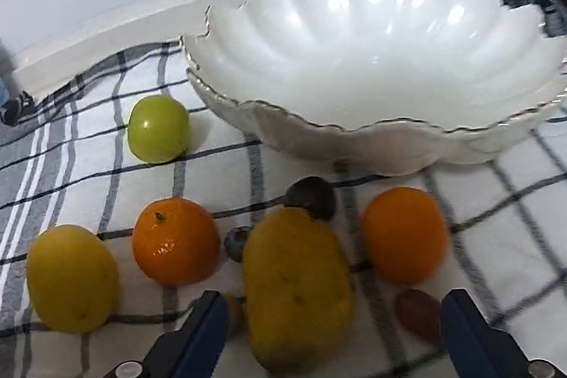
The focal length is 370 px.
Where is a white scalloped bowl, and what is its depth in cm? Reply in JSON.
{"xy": [377, 64], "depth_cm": 31.9}
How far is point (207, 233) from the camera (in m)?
0.180
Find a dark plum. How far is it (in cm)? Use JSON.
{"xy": [310, 197], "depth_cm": 19.9}
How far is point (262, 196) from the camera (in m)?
0.227
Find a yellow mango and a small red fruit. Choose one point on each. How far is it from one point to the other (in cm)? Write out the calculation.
Yellow mango: pixel (295, 295), depth ~ 14.7 cm
Small red fruit: pixel (417, 313), depth ~ 15.9 cm
Offset in the image plane ~ 5.4 cm
Depth offset = 15.9 - 14.7 = 1.2 cm
Total distance = sqrt(offset in the image plane**2 + depth offset**2) = sqrt(5.4**2 + 1.2**2) = 5.5 cm
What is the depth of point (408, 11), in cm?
33.6
